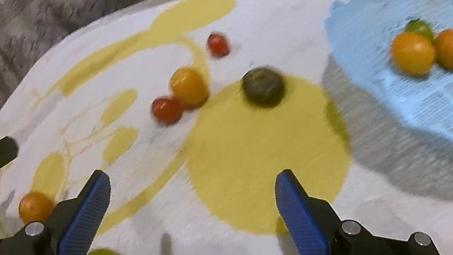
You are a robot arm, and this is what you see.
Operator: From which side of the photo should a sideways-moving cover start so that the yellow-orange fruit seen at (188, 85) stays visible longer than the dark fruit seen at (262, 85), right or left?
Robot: right
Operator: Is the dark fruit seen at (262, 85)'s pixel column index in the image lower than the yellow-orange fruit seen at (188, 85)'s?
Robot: no
